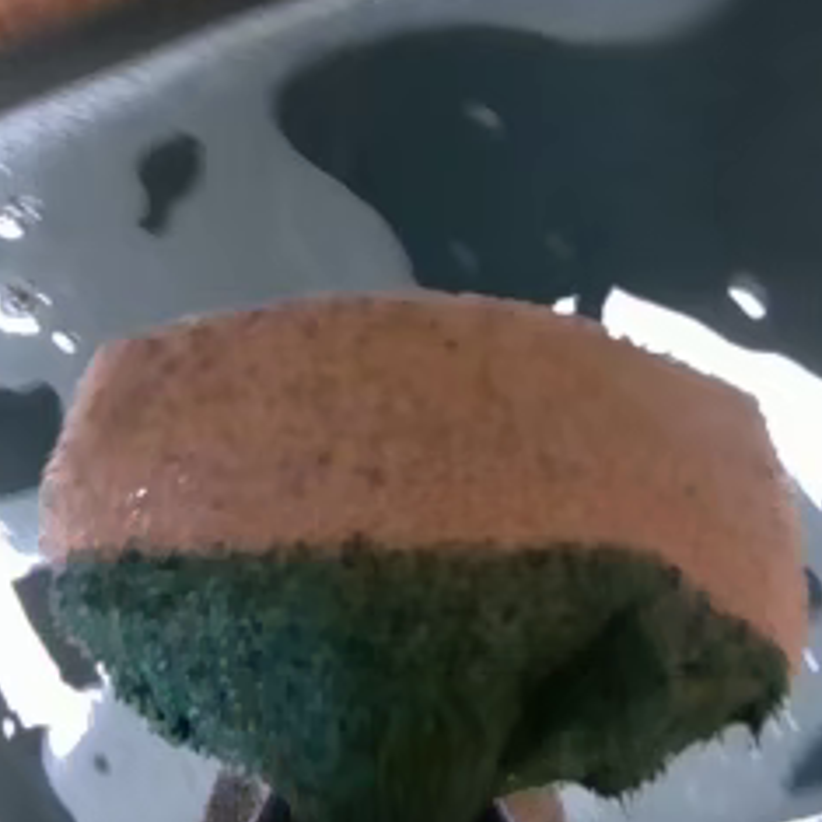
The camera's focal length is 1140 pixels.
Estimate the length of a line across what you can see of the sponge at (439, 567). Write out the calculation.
Real size ≈ 3.9 cm
Edges: (282, 307), (568, 779)
Apparent size = sqrt((568 - 282)^2 + (779 - 307)^2) = 552 px
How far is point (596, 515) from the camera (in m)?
0.073
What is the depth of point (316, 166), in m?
0.176
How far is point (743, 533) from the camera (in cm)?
8.2
